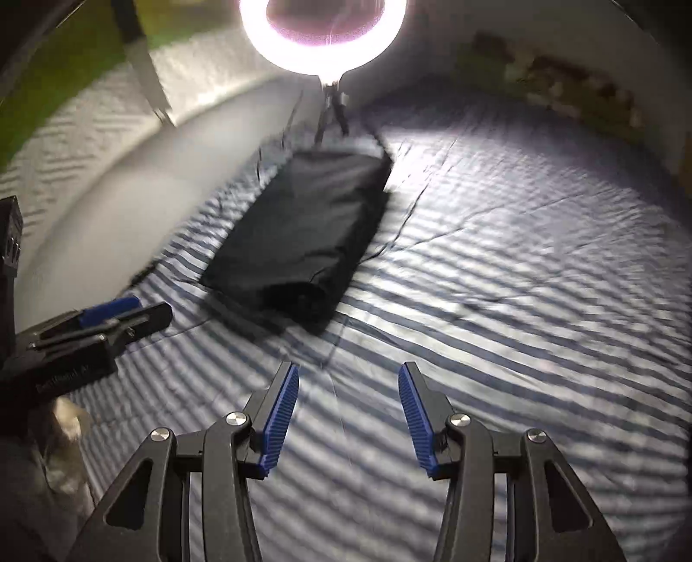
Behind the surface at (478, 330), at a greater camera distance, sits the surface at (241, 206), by 22 cm.
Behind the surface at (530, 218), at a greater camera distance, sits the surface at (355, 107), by 39 cm.
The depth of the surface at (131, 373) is 26 cm.
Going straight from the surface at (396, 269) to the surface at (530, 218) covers 21 cm.
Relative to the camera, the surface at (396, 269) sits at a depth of 28 cm.
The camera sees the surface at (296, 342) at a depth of 24 cm.
